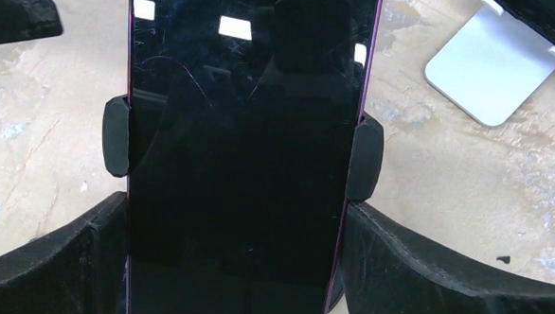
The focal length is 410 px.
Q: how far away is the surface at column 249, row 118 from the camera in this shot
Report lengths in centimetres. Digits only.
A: 12
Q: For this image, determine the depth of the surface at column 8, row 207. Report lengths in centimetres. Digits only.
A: 32
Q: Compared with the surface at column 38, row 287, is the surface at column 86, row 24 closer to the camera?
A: No
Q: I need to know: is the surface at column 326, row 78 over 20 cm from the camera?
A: No
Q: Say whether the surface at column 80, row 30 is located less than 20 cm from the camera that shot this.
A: No
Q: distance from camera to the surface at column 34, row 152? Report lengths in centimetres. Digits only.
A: 33
